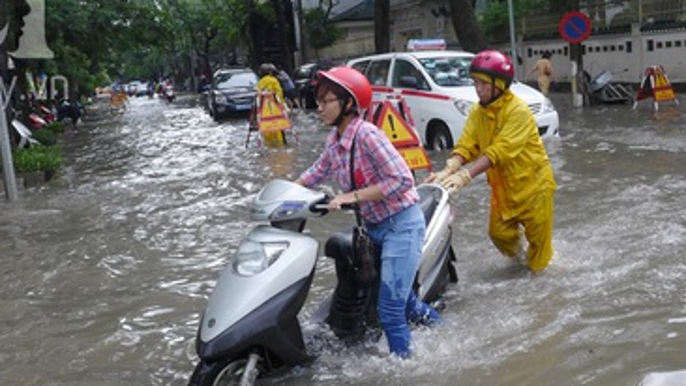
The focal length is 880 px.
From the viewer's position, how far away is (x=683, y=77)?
21.7m

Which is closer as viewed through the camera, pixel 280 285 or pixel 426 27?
pixel 280 285

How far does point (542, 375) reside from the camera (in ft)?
13.9

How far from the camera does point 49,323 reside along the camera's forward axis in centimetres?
603

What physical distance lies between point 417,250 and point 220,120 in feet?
75.1

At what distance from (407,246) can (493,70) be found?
1.38 m

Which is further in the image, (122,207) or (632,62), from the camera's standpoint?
(632,62)

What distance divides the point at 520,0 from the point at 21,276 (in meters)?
27.4

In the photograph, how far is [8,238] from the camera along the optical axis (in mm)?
9233

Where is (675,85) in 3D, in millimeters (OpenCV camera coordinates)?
(8448, -2738, 21784)

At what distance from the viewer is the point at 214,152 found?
16.8 meters

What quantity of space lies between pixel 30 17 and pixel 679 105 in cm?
1391

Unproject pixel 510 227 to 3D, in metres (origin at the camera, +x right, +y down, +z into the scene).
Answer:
(1.11, 0.23, 5.79)

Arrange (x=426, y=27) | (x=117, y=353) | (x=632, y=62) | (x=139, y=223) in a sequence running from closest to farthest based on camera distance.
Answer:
(x=117, y=353)
(x=139, y=223)
(x=632, y=62)
(x=426, y=27)

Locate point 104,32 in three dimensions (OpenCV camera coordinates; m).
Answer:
(-6.26, -4.22, 23.70)

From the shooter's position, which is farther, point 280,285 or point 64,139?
point 64,139

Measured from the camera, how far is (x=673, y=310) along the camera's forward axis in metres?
4.95

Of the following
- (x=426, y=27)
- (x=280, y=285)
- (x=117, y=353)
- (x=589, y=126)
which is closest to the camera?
(x=280, y=285)

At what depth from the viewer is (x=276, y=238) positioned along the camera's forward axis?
162 inches

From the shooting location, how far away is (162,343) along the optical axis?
5373 millimetres

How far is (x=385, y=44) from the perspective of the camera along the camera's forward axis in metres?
26.4

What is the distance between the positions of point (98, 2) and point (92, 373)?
19362 millimetres

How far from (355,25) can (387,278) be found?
45450 millimetres
